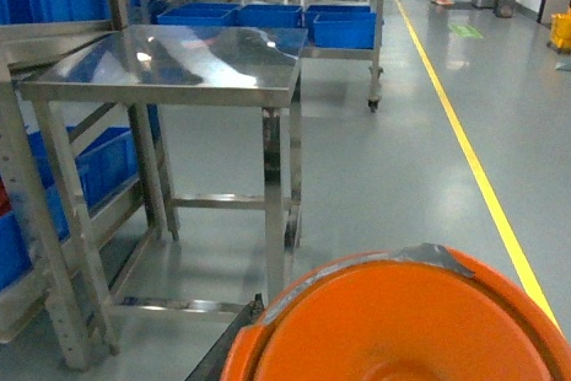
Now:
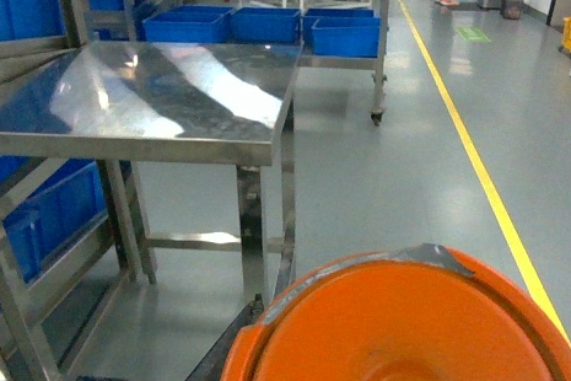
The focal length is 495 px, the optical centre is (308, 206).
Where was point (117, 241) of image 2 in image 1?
[146, 202]
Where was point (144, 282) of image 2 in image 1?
[168, 238]
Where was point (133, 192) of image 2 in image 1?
[162, 156]
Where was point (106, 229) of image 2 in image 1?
[137, 190]
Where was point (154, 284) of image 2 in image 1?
[177, 240]
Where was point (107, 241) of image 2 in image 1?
[137, 201]
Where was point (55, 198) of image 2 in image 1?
[98, 159]
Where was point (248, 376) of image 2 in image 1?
on the gripper
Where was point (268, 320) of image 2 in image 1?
on the gripper
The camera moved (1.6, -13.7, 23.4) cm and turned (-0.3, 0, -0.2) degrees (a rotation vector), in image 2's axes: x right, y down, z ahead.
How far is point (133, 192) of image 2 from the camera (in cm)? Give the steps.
In image 1: (162, 156)
Lens distortion: small
Corrected for the turn = (162, 156) rotated by (0.3, 0, 0.2) degrees = (162, 153)
Disparity in y = 153 - 192 = -39 px
Pixels from centre = 153 - 206 = -53 px
Depth = (focal length × move down - pixels from centre × move ahead) / disparity = (495 × (-13.7) - (-53) × 23.4) / (-39) = (-6781.5 - (-1240.2)) / (-39) = -5541.3 / (-39) = 142.1 cm
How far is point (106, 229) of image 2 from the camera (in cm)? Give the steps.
In image 1: (137, 190)
Lens distortion: small
Corrected for the turn = (137, 190) rotated by (0.3, 0, 0.2) degrees = (137, 187)
Disparity in y = 187 - 229 = -42 px
Pixels from centre = 187 - 206 = -19 px
Depth = (focal length × move down - pixels from centre × move ahead) / disparity = (495 × (-13.7) - (-19) × 23.4) / (-42) = (-6781.5 - (-444.6)) / (-42) = -6336.9 / (-42) = 150.9 cm
